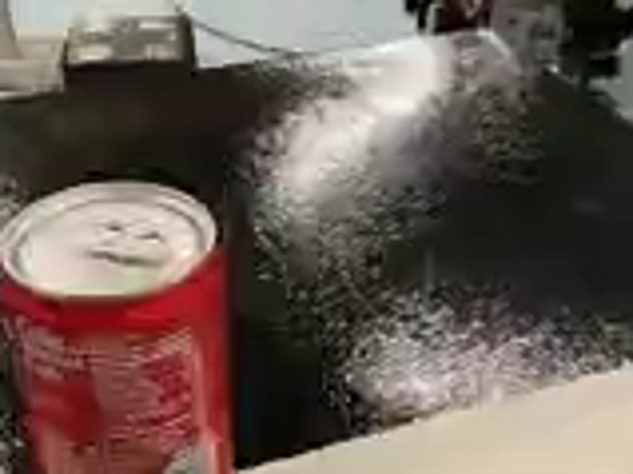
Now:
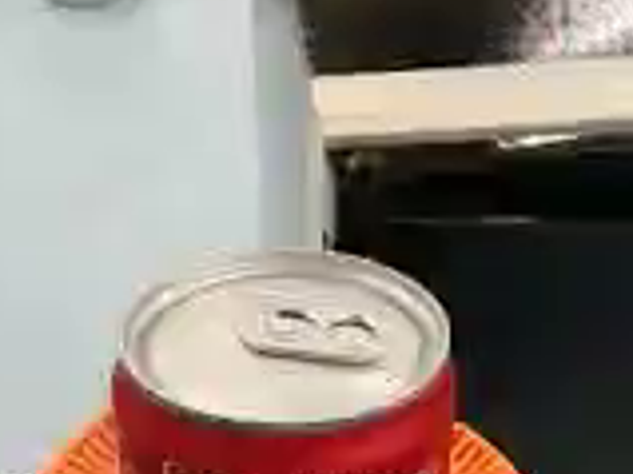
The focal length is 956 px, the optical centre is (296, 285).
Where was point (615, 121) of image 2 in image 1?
out of view
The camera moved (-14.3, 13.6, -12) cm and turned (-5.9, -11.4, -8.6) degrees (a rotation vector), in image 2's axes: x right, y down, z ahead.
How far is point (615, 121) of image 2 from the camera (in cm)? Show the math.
Match in image 1: out of view, so can't triangulate
Depth ≈ 40.1 cm
